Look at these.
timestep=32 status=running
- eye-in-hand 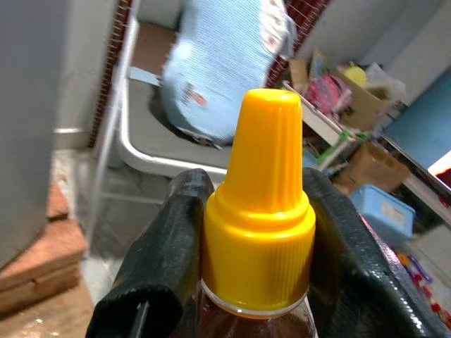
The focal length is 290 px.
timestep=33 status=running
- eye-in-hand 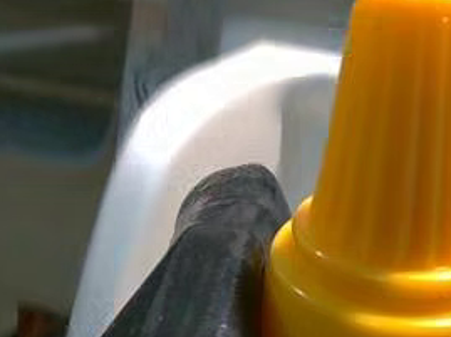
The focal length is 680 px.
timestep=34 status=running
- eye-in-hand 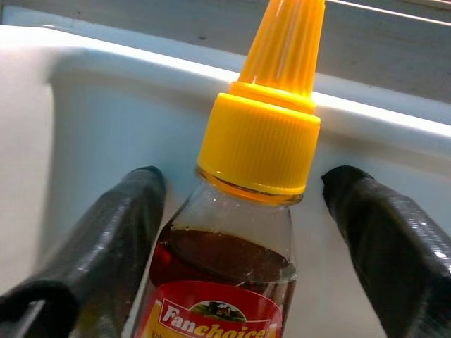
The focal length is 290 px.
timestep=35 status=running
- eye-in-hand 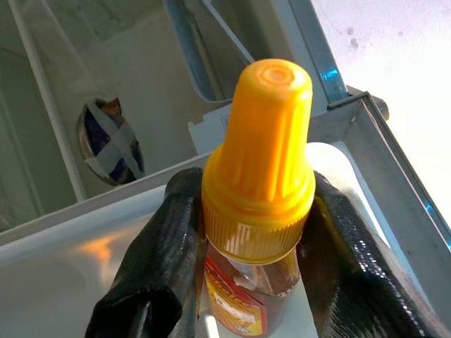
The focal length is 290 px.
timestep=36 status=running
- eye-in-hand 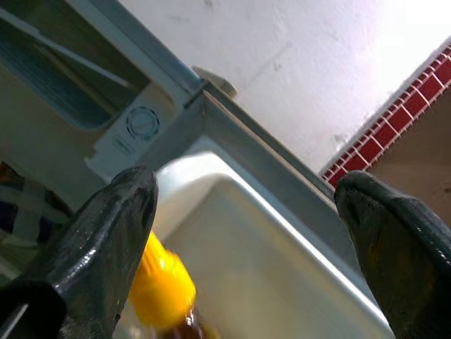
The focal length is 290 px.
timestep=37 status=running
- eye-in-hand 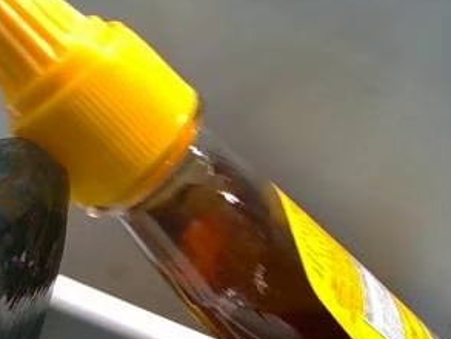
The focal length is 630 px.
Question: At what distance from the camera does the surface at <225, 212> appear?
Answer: 0.10 m

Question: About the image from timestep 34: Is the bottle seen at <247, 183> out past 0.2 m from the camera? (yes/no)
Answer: no

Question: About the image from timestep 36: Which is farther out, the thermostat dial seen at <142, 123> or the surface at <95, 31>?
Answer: the thermostat dial seen at <142, 123>

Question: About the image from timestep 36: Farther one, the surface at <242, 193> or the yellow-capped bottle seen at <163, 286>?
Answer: the surface at <242, 193>

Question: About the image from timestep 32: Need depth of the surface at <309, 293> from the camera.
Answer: 0.08 m

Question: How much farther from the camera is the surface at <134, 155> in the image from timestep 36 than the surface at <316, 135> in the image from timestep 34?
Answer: 0.29 m

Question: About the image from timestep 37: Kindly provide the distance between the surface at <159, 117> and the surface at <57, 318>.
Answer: 0.03 m

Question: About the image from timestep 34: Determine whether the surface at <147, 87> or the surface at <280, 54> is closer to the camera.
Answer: the surface at <280, 54>

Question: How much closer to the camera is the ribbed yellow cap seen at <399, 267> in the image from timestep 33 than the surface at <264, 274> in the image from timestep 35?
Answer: 0.03 m

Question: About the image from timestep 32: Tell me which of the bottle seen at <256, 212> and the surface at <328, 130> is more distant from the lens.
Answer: the surface at <328, 130>

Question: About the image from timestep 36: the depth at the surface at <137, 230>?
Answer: 0.08 m

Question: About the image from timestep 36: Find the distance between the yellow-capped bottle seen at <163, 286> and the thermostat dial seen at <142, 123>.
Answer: 0.27 m

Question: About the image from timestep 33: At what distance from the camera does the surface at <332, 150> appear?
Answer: 0.07 m

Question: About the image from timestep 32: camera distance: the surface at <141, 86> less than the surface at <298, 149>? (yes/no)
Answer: no

